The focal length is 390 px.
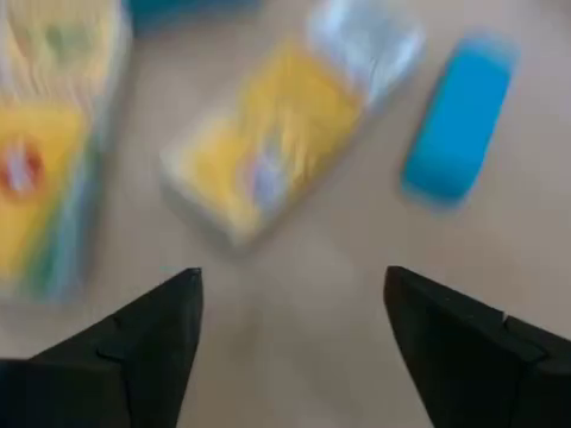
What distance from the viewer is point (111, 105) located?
13.1 centimetres

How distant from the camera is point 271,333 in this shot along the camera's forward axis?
119 mm

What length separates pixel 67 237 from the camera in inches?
4.11

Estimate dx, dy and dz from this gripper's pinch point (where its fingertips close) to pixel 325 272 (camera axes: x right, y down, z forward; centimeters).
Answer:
(1.1, 0.0, 1.7)

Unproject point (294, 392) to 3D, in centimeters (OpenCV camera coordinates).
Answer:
(0.3, 5.4, 11.5)

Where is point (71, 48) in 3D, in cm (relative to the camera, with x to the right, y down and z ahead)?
(-7.1, -5.5, 12.1)

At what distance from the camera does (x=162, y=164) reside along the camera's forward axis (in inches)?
5.04

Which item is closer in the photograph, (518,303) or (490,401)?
(490,401)

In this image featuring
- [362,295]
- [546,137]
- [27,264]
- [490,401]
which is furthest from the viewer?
[546,137]

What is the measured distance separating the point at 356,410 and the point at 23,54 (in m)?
0.154

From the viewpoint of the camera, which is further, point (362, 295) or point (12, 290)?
point (362, 295)

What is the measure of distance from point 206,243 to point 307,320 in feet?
0.133

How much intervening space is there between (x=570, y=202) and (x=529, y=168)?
18 millimetres

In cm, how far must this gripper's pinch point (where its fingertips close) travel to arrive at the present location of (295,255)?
1.8

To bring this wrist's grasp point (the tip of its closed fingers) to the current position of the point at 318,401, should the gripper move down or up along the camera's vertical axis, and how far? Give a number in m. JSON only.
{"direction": "down", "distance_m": 0.038}

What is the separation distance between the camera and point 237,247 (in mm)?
124

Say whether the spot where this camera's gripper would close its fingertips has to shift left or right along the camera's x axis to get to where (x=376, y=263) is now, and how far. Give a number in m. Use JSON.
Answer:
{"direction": "right", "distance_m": 0.028}

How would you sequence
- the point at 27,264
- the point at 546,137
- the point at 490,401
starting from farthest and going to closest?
1. the point at 546,137
2. the point at 27,264
3. the point at 490,401

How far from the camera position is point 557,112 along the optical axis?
6.10 inches

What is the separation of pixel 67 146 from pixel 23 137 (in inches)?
0.54

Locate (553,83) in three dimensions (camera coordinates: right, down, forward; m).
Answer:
(0.106, -0.051, 0.158)

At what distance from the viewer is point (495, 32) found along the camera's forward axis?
161 mm

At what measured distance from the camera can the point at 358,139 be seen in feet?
0.461

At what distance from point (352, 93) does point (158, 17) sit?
0.075 m

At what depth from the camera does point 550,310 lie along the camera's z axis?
0.438 feet

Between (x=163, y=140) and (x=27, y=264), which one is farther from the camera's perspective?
(x=163, y=140)

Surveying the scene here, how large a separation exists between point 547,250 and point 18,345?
176 millimetres
